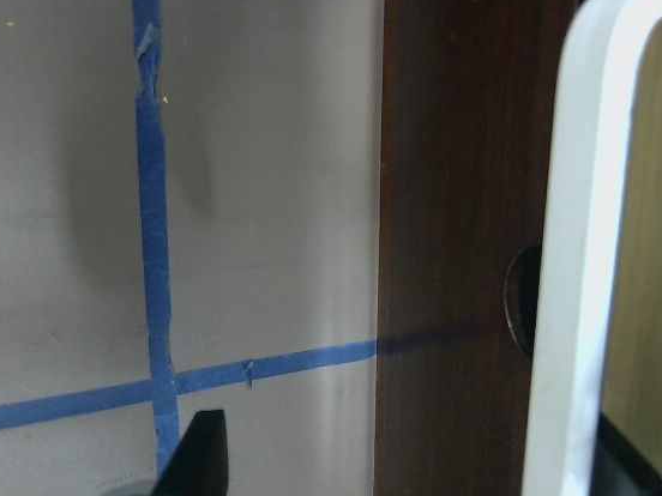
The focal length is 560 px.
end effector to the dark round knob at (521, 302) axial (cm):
1.8
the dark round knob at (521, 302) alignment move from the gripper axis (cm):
right: 4.2, up: 3.0
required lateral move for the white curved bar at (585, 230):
right
